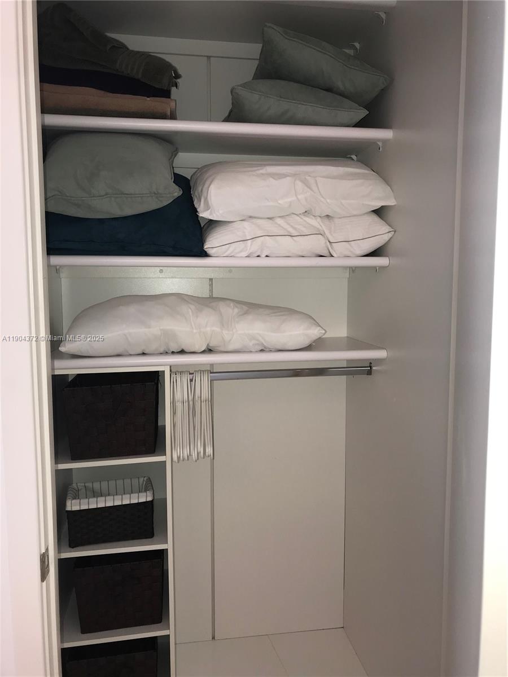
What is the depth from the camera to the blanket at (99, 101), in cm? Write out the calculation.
Edge pixels: (40, 98), (175, 106)
Physical span across the view ≈ 42.8 cm
Apparent span = √((175 − 40)² + (106 − 98)²) = 135 px
Focal length ≈ 550 px
Depth = focal length × physical span ÷ apparent span = 550 × 42.8 ÷ 135 = 174.4 cm
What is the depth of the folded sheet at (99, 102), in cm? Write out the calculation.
Edge pixels: (40, 98), (176, 107)
Physical span across the view ≈ 43.0 cm
Apparent span = √((176 − 40)² + (107 − 98)²) = 136 px
Depth = focal length × physical span ÷ apparent span = 550 × 43.0 ÷ 136 = 173.9 cm
